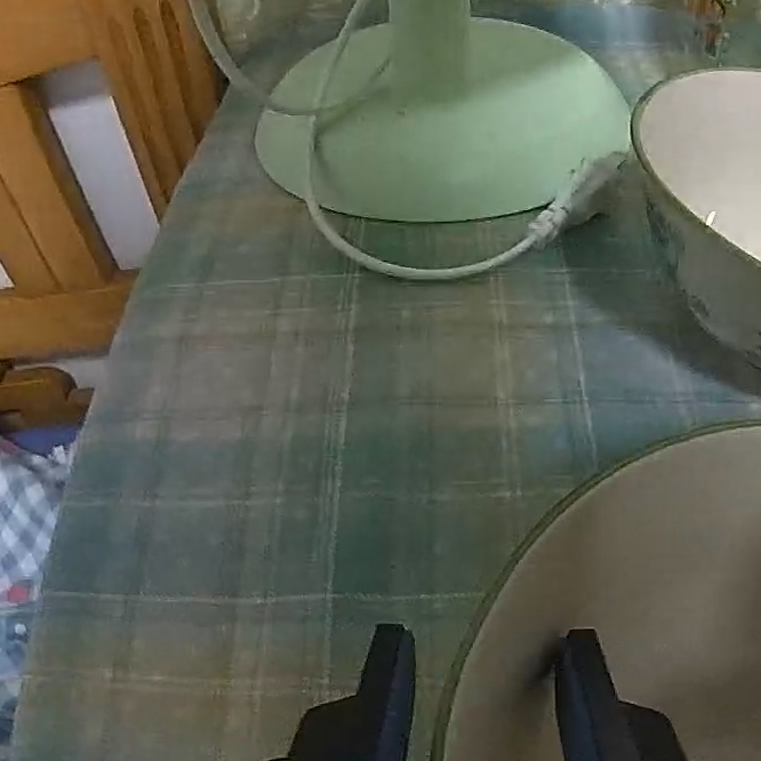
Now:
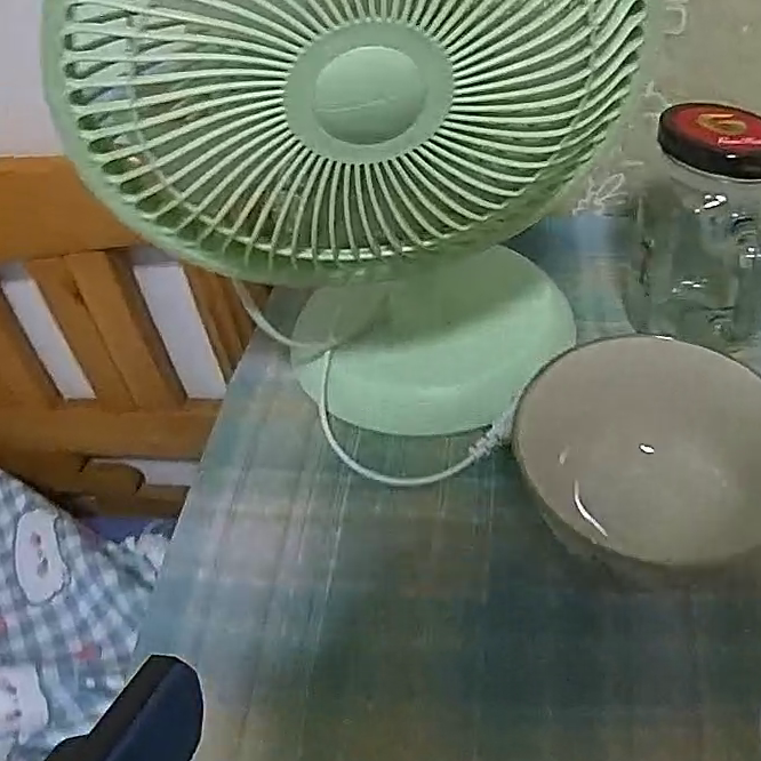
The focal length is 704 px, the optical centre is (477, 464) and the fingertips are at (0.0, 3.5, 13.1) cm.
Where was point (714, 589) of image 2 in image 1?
out of view
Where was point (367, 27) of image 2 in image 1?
out of view
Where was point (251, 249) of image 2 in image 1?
out of view
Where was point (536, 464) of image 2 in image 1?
[674, 193]
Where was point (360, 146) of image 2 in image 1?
out of view
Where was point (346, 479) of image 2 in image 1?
[352, 278]
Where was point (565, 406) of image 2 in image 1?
[690, 134]
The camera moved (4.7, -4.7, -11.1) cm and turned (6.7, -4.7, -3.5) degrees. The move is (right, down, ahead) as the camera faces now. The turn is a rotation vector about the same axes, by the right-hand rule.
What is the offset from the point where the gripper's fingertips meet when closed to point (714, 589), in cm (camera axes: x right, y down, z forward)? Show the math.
In image 1: out of view, so can't triangulate
Estimated depth ≈ 31.5 cm
Right of the camera ≈ 11.2 cm
Down from the camera ≈ 5.9 cm
From the fingertips = (right, down, depth) − fingertips = (11.2, 5.9, 31.5) − (0.0, 3.5, 13.1) = (11.2, 2.4, 18.4) cm
Between the fingers? no
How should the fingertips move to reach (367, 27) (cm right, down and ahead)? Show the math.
In image 1: out of view, so can't triangulate
Estimated depth ≈ 17.8 cm
Right of the camera ≈ -3.3 cm
Down from the camera ≈ -13.0 cm
From the fingertips = (right, down, depth) − fingertips = (-3.3, -13.0, 17.8) − (0.0, 3.5, 13.1) = (-3.3, -16.5, 4.7) cm
Between the fingers? no
